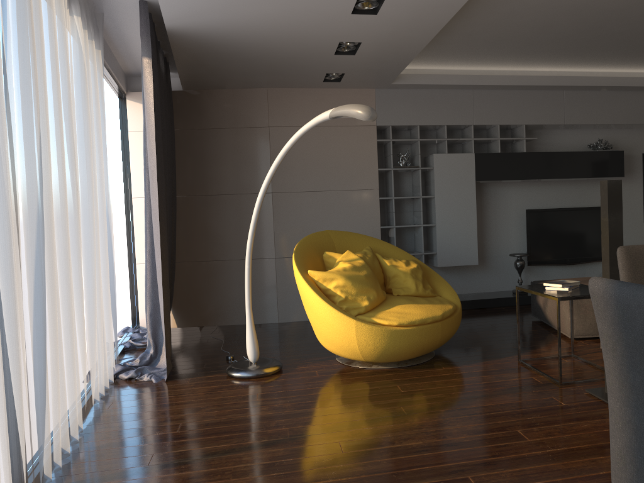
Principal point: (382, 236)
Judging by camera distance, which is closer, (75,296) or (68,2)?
(75,296)

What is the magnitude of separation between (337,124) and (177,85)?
1792mm

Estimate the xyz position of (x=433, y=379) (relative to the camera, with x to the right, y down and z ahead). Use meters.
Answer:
(0.34, 0.97, 3.72)

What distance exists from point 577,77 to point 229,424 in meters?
5.32

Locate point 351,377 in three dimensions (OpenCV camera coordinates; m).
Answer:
(-0.22, 0.98, 3.85)

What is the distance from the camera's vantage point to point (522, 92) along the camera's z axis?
21.1 ft

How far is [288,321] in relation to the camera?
595 cm

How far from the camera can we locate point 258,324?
231 inches

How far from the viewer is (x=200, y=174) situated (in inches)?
230

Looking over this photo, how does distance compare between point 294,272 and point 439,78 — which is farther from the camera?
point 439,78

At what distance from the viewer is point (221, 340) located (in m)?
5.19

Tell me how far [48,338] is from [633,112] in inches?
257

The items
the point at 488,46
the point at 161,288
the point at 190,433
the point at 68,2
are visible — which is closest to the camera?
the point at 190,433

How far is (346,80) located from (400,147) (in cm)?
118

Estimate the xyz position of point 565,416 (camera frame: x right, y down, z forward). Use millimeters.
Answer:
(979, 971, 2975)

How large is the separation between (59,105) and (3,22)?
2.13ft

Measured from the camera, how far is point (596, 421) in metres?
2.90

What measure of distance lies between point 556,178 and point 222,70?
3917mm

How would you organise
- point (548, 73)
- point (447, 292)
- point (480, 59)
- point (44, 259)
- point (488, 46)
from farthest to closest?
point (548, 73) → point (480, 59) → point (488, 46) → point (447, 292) → point (44, 259)

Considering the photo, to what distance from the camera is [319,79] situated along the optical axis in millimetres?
5567

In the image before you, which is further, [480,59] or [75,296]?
[480,59]

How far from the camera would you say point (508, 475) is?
234cm

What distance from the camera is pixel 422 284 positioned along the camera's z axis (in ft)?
15.0
